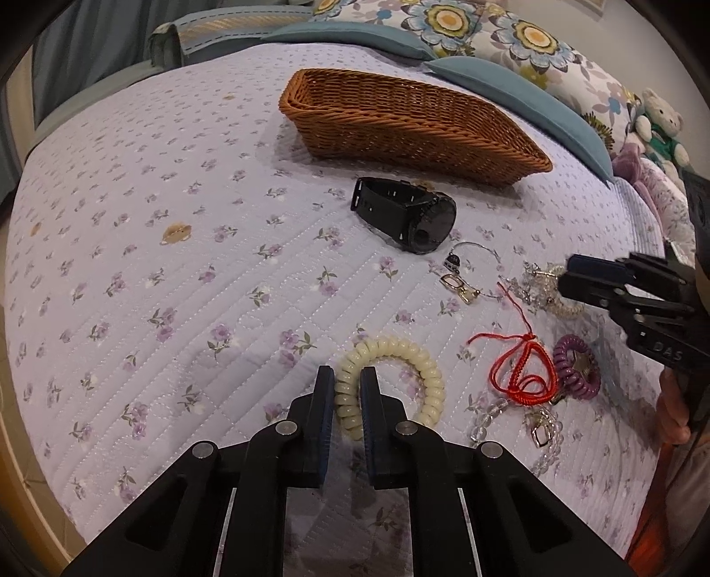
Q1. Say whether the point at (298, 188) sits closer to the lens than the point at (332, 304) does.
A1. No.

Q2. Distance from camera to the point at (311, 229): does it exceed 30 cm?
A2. No.

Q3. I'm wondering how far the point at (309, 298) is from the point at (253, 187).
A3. Approx. 11.1 cm.

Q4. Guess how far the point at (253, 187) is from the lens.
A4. Approx. 18.9 cm.

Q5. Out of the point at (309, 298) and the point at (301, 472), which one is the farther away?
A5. The point at (309, 298).

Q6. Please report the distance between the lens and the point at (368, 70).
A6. Approx. 50.5 cm.

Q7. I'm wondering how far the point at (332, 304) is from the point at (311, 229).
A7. Approx. 5.8 cm.

